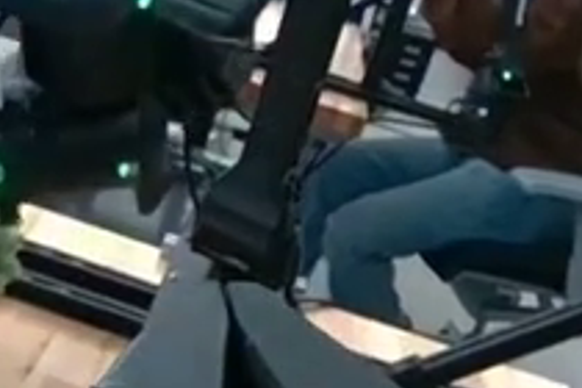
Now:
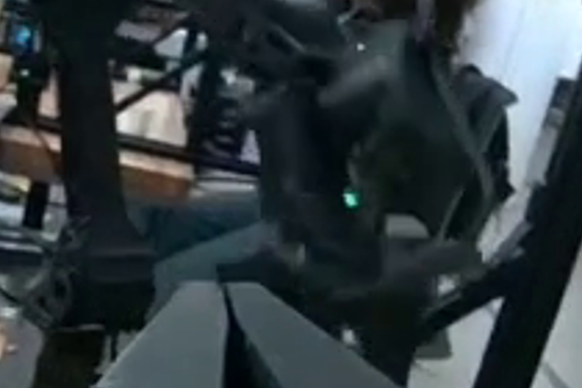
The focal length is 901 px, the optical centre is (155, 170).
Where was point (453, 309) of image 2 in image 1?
out of view
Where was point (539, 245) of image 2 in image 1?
out of view
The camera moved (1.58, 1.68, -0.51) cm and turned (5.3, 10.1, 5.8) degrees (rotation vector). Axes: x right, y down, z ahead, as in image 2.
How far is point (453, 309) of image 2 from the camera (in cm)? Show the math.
Same point in image 1: out of view, so can't triangulate
Depth by eye ≈ 73.6 cm
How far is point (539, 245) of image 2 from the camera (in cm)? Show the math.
Same point in image 1: out of view, so can't triangulate
Depth by eye ≈ 71.1 cm
